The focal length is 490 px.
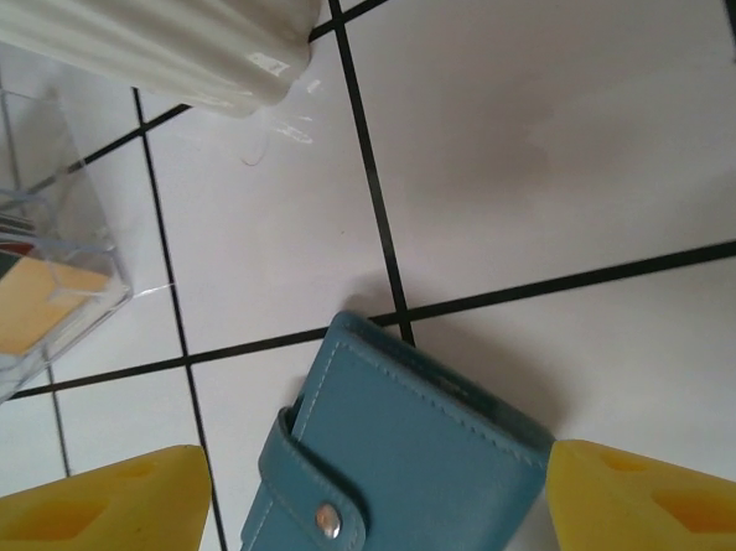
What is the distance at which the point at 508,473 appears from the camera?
0.121 m

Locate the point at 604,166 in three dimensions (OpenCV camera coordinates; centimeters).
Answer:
(6.2, -2.8, 12.8)

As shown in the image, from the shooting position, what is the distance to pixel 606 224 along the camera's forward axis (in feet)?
0.421

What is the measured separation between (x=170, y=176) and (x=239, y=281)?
0.184ft

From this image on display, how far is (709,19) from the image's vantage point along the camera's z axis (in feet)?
0.384

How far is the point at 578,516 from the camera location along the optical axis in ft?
0.259

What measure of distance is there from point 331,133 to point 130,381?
14.4 centimetres

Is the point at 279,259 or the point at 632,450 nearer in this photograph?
the point at 632,450

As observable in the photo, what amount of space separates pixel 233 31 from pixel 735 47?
0.415ft

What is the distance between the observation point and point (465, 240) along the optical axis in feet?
0.477

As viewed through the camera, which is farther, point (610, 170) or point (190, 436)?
point (190, 436)

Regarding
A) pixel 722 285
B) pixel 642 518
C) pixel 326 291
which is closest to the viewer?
pixel 642 518

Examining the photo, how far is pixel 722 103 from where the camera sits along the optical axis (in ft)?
0.381

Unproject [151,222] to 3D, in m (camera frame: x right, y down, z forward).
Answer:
(-0.092, -0.023, 0.207)

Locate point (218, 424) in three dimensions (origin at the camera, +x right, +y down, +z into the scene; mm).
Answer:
(-60, 59, 193)

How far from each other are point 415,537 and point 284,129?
0.138 m

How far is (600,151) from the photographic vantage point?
128 millimetres

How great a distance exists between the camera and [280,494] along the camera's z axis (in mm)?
155

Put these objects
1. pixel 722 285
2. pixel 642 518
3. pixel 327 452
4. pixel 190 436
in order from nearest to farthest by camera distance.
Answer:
pixel 642 518 → pixel 722 285 → pixel 327 452 → pixel 190 436

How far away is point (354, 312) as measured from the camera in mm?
161

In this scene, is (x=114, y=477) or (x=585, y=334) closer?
(x=114, y=477)

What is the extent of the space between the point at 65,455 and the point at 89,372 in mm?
51

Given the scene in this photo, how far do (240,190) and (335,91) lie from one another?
51 millimetres
